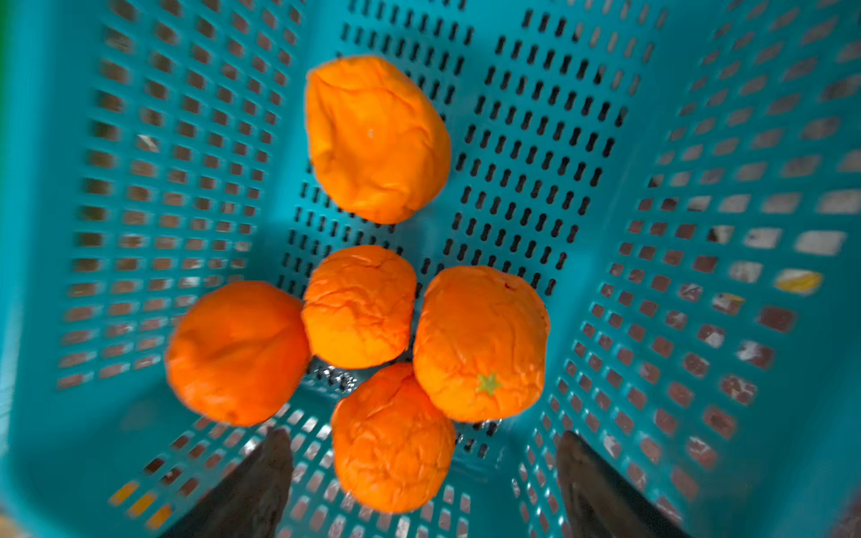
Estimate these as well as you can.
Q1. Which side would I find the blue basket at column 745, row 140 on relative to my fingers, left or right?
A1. right

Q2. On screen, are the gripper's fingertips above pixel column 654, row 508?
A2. yes

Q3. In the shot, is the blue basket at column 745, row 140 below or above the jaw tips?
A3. above

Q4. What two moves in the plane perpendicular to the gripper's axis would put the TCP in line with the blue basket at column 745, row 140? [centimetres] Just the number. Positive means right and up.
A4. [11.5, 7.9]

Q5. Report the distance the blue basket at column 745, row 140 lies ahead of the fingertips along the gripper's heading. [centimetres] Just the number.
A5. 5.5

